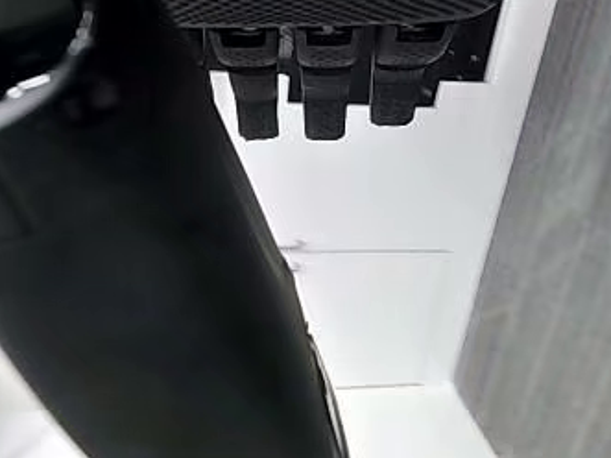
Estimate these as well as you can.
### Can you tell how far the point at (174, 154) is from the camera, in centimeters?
Roughly 5.3 cm.

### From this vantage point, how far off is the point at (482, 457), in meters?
I'd say 1.331 m.

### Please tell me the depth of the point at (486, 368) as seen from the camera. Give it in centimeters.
Close to 138.1 cm.

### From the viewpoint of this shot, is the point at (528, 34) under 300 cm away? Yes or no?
yes

